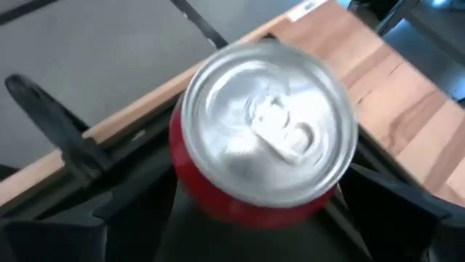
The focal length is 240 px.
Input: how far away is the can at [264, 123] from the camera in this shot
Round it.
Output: approx. 3 inches
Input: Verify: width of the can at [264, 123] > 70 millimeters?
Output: no
